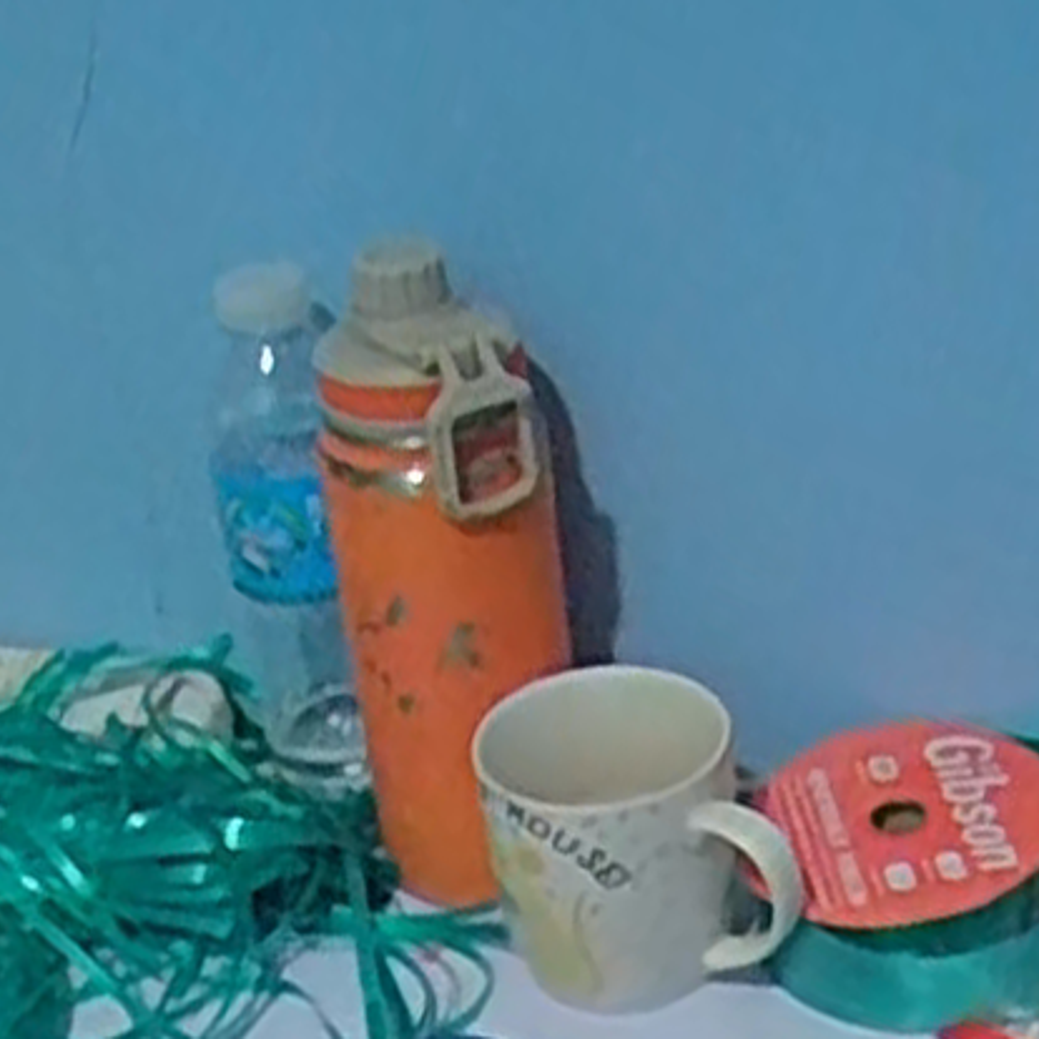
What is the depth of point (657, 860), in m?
0.60
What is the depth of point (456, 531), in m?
0.62
